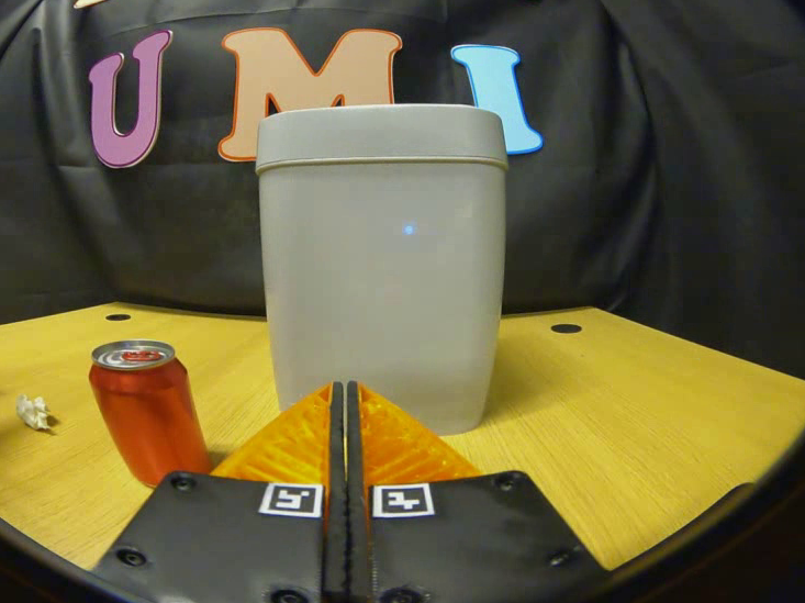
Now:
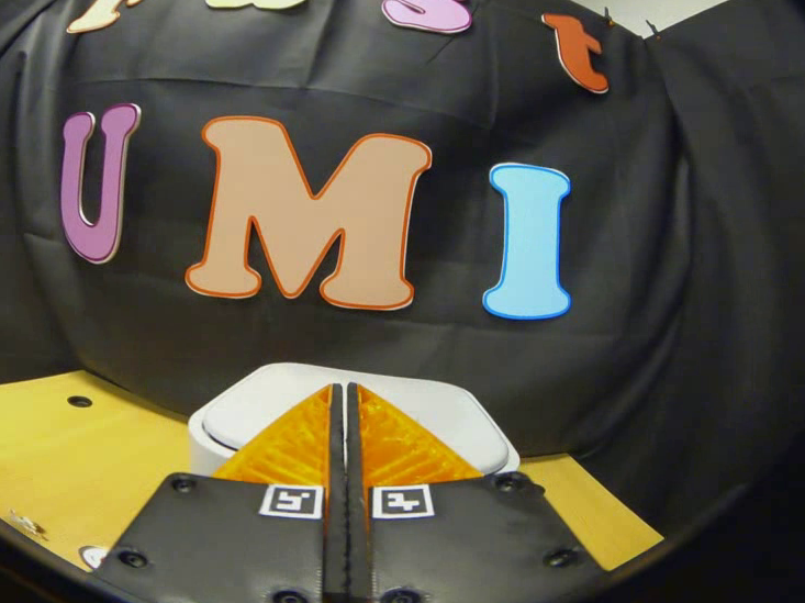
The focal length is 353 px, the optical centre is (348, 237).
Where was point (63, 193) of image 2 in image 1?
[94, 123]
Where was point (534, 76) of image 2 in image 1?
out of view
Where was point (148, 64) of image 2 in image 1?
[162, 12]
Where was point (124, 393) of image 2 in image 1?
[163, 308]
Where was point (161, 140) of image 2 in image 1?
[186, 58]
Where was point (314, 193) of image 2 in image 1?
[315, 72]
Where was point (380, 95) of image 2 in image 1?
[354, 6]
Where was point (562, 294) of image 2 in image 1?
[533, 133]
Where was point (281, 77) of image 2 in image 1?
[276, 4]
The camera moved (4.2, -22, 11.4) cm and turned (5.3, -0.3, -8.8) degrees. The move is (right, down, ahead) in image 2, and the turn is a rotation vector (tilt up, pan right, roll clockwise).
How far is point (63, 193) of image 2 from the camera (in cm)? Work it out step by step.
In image 1: (94, 123)
Lens distortion: too large to triangulate
Depth ≈ 51.0 cm
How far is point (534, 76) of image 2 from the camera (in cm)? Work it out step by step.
In image 1: out of view, so can't triangulate
Depth ≈ 56.1 cm
